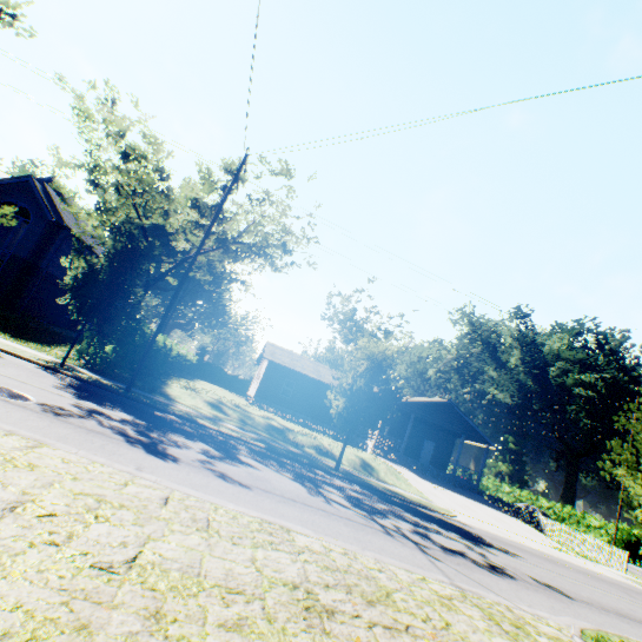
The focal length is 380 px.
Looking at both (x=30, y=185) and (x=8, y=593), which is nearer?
(x=8, y=593)

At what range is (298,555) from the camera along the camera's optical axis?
532 centimetres

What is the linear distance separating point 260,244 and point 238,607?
24.5 meters

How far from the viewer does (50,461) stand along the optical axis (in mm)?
5282

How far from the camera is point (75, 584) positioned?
300cm

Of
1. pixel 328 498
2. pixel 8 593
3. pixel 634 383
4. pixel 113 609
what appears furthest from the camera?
pixel 634 383

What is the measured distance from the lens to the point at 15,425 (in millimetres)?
6240

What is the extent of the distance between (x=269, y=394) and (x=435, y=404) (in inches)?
574

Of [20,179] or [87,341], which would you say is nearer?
[87,341]

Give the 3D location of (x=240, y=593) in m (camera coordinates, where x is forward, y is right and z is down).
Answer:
(3.87, -0.82, 2.79)

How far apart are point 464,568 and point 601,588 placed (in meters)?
9.46

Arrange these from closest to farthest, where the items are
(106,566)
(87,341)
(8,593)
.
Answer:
(8,593)
(106,566)
(87,341)

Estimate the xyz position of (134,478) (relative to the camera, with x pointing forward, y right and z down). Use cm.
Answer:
(594, -292, 249)

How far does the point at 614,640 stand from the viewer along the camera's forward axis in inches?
286

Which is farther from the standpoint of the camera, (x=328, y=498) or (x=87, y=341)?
(x=87, y=341)

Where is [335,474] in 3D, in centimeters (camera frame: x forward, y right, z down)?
(1578, 59, 643)

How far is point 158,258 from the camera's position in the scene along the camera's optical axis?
249 feet

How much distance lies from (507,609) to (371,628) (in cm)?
421

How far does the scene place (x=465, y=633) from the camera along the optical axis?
499 cm

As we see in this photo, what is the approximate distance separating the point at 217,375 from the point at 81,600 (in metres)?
53.4

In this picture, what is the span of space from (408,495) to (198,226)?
1797 centimetres

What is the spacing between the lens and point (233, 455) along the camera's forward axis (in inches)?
446

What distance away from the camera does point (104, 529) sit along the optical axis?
4.03 meters
